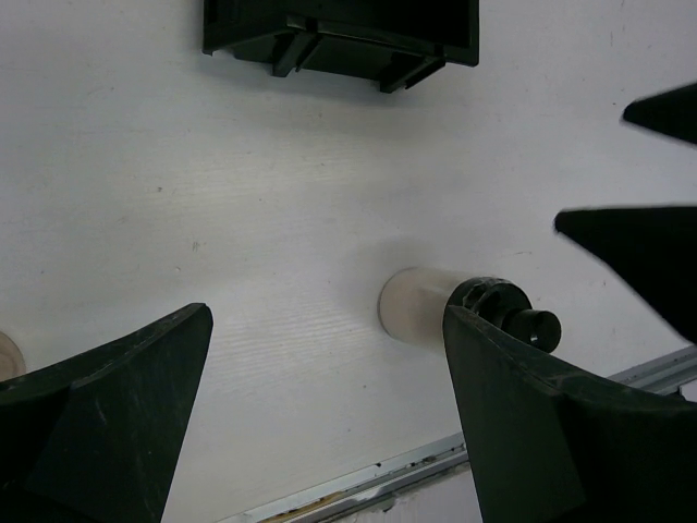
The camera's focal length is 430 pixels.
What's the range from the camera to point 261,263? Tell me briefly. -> That's 32.0cm.
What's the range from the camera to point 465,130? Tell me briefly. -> 38.8cm from the camera.
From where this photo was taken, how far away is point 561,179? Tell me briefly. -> About 43.8cm from the camera.
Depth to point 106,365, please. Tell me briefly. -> I'd say 8.9cm.
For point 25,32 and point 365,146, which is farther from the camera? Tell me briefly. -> The farther one is point 365,146.
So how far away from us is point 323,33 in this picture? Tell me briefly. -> Somewhere near 25.0cm.
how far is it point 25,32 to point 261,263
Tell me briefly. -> Straight line: 20.3cm.
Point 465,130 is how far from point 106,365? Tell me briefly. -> Looks like 37.0cm.
